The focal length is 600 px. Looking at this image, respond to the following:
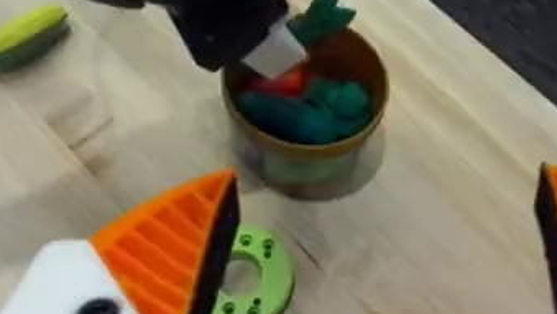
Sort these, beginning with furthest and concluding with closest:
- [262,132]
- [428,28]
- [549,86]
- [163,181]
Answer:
[549,86] → [428,28] → [163,181] → [262,132]

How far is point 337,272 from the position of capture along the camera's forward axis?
520 mm

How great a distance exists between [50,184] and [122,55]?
150mm

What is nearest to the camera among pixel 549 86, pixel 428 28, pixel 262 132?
pixel 262 132

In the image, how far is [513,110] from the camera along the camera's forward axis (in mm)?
613

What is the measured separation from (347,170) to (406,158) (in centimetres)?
7.3

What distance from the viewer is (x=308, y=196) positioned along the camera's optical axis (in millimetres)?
555

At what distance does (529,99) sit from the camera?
62.2 centimetres

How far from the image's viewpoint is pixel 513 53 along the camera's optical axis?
5.893ft

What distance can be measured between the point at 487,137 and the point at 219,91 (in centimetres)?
27.5

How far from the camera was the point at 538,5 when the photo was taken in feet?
6.229

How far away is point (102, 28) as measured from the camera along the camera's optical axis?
2.104 feet

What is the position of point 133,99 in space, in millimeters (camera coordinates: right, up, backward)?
(-135, 55, -600)

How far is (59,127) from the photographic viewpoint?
58.1 cm

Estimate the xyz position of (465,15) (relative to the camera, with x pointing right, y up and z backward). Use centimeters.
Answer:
(59.9, 45.5, -186.1)

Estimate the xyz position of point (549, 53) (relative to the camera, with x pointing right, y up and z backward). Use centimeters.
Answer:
(85.6, 32.9, -180.2)

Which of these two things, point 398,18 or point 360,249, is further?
point 398,18

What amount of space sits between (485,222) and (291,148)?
0.697 ft

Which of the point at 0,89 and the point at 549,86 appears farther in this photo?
the point at 549,86

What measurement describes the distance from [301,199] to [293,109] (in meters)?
0.091

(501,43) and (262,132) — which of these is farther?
(501,43)

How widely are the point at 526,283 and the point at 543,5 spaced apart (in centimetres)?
165.1

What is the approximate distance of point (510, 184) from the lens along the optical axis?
0.569 metres
